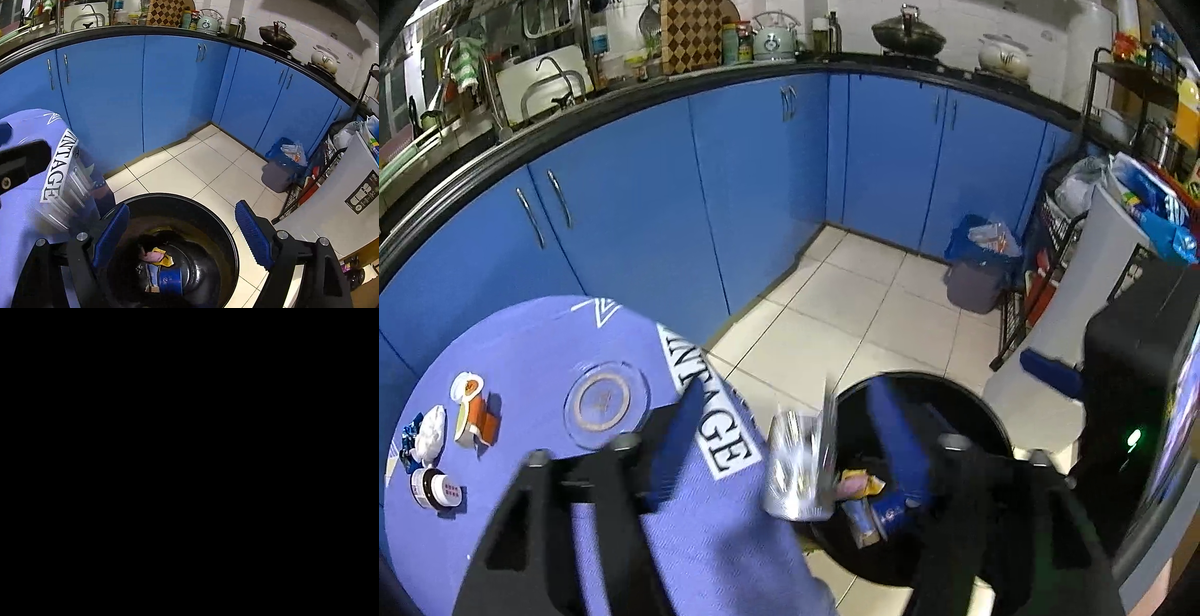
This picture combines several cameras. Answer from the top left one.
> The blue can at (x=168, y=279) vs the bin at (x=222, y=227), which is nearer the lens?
bin
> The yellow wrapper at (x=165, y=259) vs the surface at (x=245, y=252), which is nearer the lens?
yellow wrapper at (x=165, y=259)
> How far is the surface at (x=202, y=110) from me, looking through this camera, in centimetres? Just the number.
119.8
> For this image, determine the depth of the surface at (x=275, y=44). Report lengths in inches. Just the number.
36.1
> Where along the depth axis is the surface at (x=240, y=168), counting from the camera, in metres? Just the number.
1.121
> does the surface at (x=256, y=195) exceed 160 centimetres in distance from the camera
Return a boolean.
false
